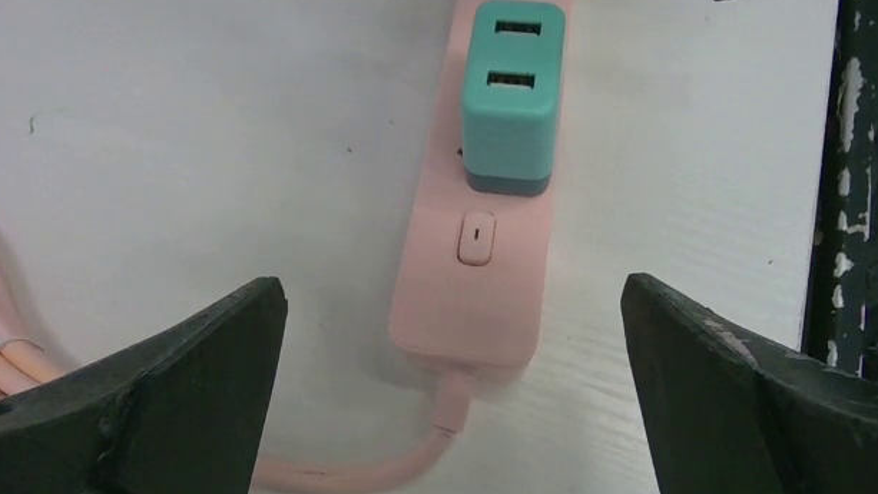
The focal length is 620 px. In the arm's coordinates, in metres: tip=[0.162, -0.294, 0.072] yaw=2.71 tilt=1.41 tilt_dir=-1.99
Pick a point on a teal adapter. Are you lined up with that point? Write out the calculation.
Teal adapter: at (513, 59)
Spot straight below the gripper: (465, 333)
Offset right in the picture ≈ 0.017 m
Offset up in the picture ≈ 0.059 m
Picture right, in the arm's axes = (cos(yaw), sin(yaw)) = (cos(2.71), sin(2.71)) = (-0.908, 0.418)
Picture up, in the arm's axes = (-sin(yaw), cos(yaw)) = (-0.418, -0.908)
Move = offset right × picture right + offset up × picture up = 0.017 × (-0.908, 0.418) + 0.059 × (-0.418, -0.908) = (-0.040, -0.046) m
Target = tip + move = (0.162, -0.294) + (-0.040, -0.046) = (0.122, -0.340) m
Length of the move = √((-0.040)² + (-0.046)²) = 0.061 m
Lined up (within 0.02 m)? 0.061 ≥ 0.02, so no
